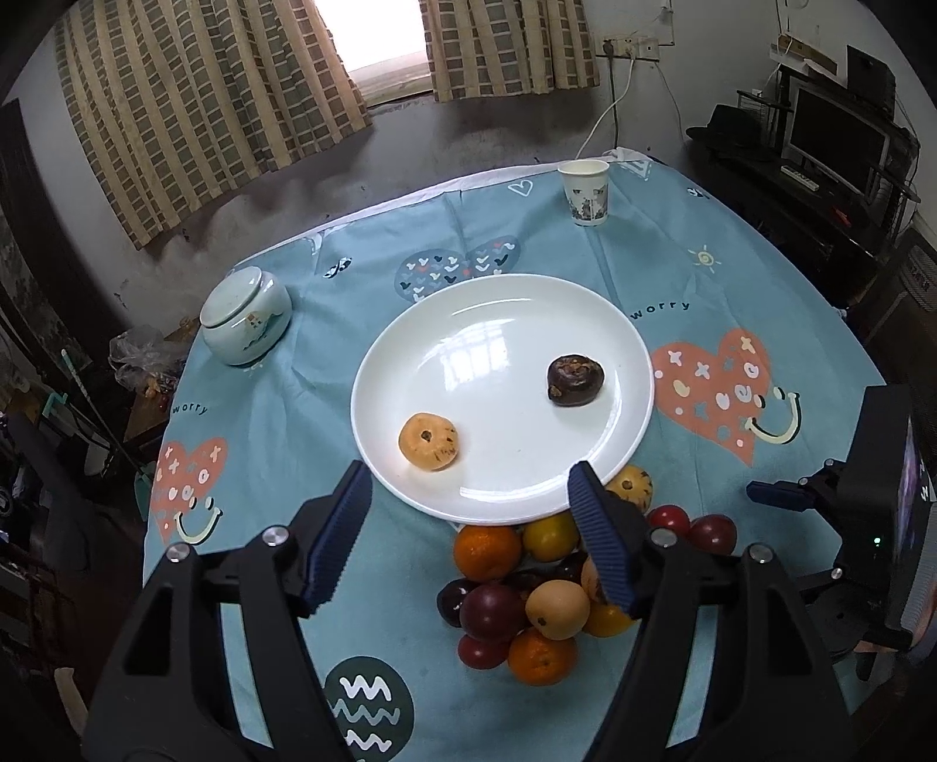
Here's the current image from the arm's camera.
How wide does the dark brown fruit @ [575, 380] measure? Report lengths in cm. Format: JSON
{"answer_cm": 4.7}

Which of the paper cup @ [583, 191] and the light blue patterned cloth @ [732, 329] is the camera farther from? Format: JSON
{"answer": "paper cup"}

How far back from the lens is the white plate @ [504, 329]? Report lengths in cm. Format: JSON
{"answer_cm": 35.6}

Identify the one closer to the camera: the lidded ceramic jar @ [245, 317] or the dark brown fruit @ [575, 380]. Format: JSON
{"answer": "dark brown fruit"}

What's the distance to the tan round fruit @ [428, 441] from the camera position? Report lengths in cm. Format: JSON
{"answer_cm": 26.4}

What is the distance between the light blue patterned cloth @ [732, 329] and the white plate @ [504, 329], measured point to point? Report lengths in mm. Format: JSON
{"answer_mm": 248}

